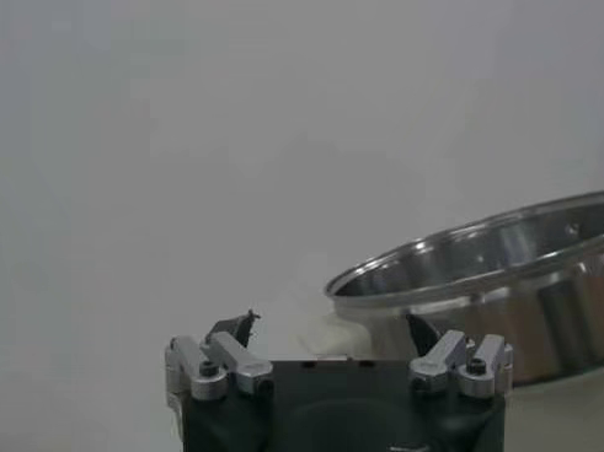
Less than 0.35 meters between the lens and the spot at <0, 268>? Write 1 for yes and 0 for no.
0

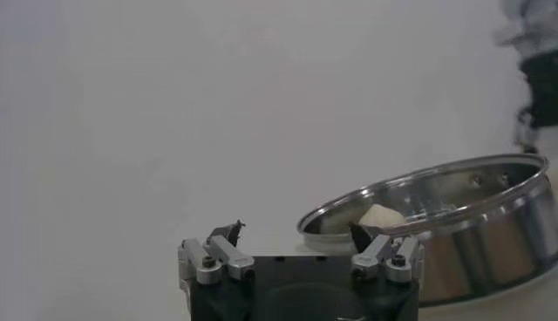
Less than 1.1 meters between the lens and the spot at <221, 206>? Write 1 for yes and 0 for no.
1

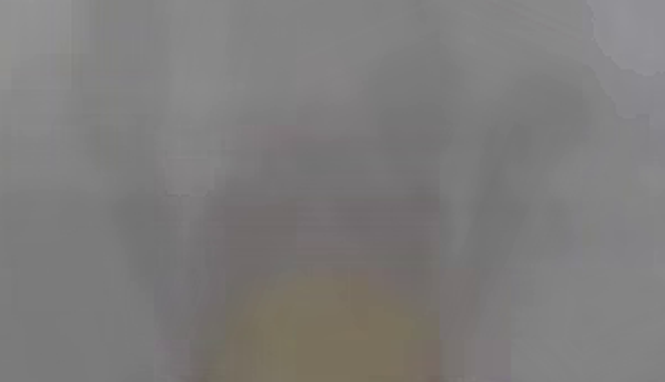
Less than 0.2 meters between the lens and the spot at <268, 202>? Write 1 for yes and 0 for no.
0

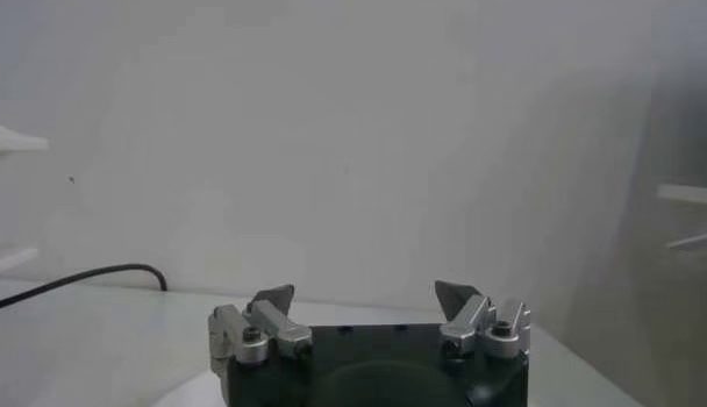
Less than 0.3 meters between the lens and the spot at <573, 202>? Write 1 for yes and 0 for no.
0

